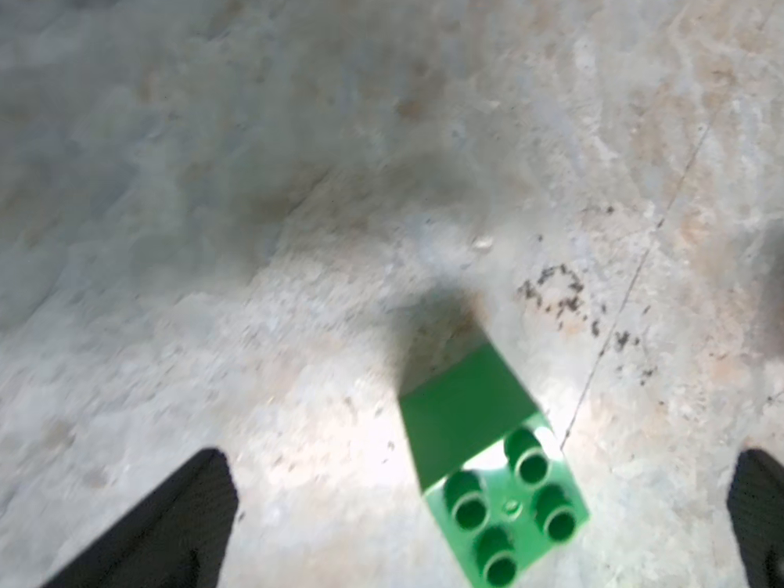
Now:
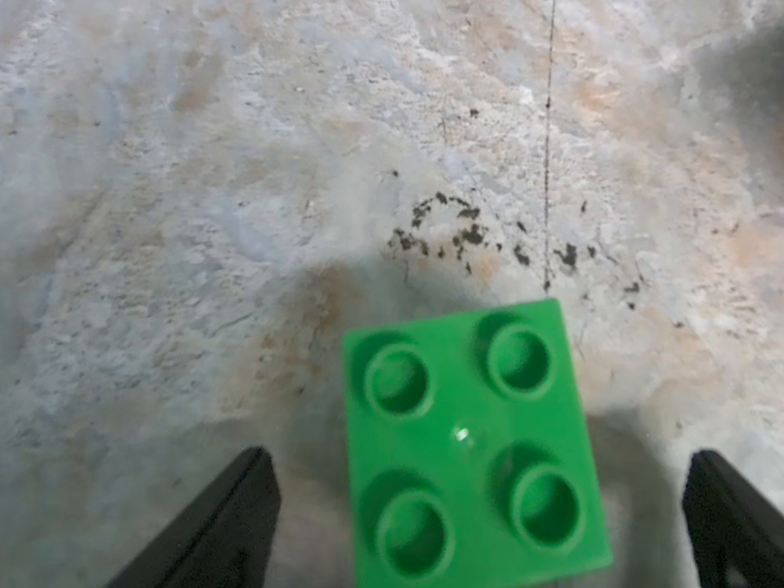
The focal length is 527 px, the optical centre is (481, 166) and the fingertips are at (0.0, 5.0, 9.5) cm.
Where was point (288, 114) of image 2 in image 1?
[481, 155]
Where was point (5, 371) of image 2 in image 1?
[241, 289]
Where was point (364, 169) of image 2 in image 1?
[520, 226]
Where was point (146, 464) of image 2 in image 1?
[328, 382]
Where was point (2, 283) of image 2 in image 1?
[243, 219]
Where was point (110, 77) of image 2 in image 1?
[349, 56]
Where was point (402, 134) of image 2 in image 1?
[556, 207]
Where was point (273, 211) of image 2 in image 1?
[449, 235]
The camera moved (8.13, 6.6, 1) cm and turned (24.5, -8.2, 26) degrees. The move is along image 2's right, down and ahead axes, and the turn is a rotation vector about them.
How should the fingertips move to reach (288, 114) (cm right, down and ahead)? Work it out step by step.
Match in image 1: (481, 155)
Lens distortion: small
With the camera's turn undone = (481, 155) rotated by (-24.5, 8.2, -26) degrees = (608, 369)
Shift in x = 608 - 288 = 320 px
Pixels from centre = 608 - 481 = 127 px
Depth = (focal length * move right - pixels from centre * move ahead) / shift = (527 * 8.13 - 127 * 1) / 320 = (4284.51 - 127) / 320 = 4157.51 / 320 = 13.0 cm
Right of the camera = (x - centre x) * depth / focal length = (288 - 481) * 13.0 / 527 = -4.8 cm
Down from the camera = (y - centre y) * depth / focal length = (114 - 166) * 13.0 / 527 = -1.3 cm
From the fingertips = (right, down, depth) - fingertips = (-4.8, -1.3, 13.0) - (0.0, 5.0, 9.5) = (-4.8, -6.3, 3.5) cm
Between the fingers? no
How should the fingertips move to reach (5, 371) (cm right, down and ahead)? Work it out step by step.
Match in image 1: (241, 289)
Lens distortion: small
With the camera's turn undone = (241, 289) rotated by (-24.5, 8.2, -26) degrees = (425, 657)
Shift in x = 425 - 5 = 420 px
Pixels from centre = 425 - 481 = -56 px
Depth = (focal length * move right - pixels from centre * move ahead) / shift = (527 * 8.13 - (-56) * 1) / 420 = (4284.51 - (-56)) / 420 = 4340.51 / 420 = 10.3 cm
Right of the camera ~ -9.3 cm
Down from the camera ~ 3.7 cm
From the fingertips = (right, down, depth) - fingertips = (-9.3, 3.7, 10.3) - (0.0, 5.0, 9.5) = (-9.3, -1.3, 0.8) cm
Between the fingers? no
